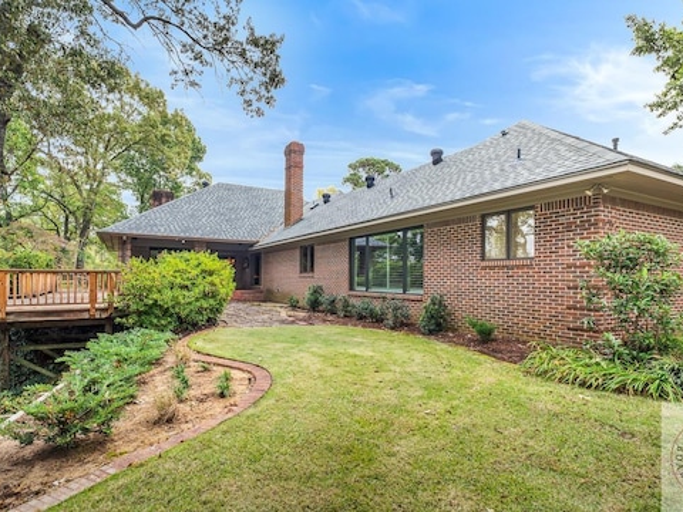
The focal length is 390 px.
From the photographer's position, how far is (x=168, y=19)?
6.97 m

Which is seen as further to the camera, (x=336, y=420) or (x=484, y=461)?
(x=336, y=420)

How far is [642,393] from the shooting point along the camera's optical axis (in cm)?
447

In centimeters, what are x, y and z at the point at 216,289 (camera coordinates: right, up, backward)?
(-307, -82, -933)

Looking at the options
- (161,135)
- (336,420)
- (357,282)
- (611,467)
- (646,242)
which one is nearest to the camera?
(611,467)

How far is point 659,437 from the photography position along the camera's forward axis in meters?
3.32

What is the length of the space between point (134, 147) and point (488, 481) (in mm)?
24758

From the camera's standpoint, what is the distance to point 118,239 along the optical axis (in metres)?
16.5

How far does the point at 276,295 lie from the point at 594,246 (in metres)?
14.2

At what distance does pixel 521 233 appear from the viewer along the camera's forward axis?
7474mm

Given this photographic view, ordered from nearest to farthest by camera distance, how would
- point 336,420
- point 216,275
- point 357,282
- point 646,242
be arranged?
1. point 336,420
2. point 646,242
3. point 216,275
4. point 357,282

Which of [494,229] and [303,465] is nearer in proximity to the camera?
[303,465]

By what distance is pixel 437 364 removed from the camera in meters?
5.85

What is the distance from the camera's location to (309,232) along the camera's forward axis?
1394 centimetres

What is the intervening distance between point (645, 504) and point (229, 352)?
568cm

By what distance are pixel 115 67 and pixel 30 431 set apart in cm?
683

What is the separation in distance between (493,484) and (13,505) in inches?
132

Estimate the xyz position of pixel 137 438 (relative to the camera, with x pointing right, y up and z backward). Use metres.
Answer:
(-1.93, -1.72, -3.56)

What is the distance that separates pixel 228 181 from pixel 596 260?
21401 millimetres

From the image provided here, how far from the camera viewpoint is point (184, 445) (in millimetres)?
3247

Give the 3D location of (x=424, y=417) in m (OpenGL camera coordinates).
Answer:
(0.81, -1.59, -3.82)

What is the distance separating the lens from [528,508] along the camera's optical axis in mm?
2415

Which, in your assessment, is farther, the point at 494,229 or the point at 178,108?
the point at 178,108
